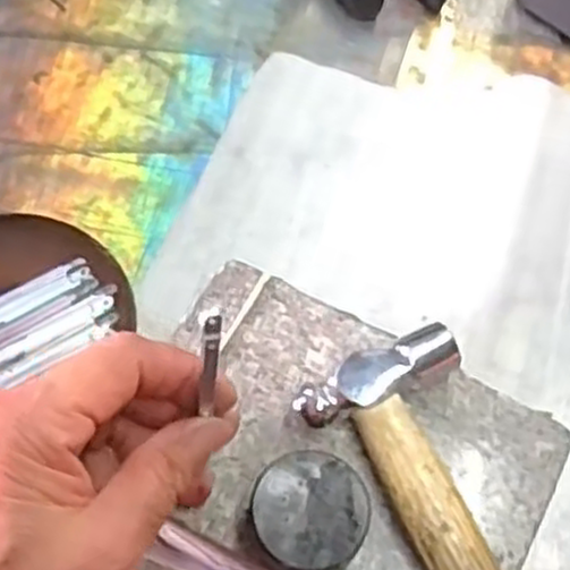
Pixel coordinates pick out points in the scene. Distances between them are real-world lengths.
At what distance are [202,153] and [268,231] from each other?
0.057 metres

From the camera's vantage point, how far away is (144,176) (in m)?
0.431

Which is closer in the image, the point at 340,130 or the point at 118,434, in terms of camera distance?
the point at 118,434

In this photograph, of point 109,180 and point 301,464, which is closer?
point 301,464

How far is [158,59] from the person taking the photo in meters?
0.463

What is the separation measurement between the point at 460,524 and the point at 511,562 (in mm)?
27

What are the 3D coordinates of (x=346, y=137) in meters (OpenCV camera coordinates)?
(0.032, -0.076, 0.440)

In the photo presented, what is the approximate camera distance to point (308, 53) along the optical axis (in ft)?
1.551

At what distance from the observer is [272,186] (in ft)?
1.400

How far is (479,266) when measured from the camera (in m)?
0.395

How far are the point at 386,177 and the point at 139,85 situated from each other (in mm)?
142

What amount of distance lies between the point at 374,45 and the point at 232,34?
0.080 metres

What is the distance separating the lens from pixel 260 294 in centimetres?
33.5

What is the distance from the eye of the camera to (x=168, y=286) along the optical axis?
39.9 centimetres

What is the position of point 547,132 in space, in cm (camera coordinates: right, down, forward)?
(12.8, -7.4, 41.4)

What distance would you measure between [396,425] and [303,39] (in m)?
0.260

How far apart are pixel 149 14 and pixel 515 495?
32.7cm

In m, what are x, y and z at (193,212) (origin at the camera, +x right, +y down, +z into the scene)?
(-0.045, -0.036, 0.420)

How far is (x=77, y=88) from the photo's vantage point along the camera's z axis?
45.6 centimetres

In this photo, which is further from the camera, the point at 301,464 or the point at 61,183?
the point at 61,183

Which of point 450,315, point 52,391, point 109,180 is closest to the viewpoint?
point 52,391

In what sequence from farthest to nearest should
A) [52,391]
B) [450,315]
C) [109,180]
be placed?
[109,180] > [450,315] > [52,391]

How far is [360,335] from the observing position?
1.078 feet
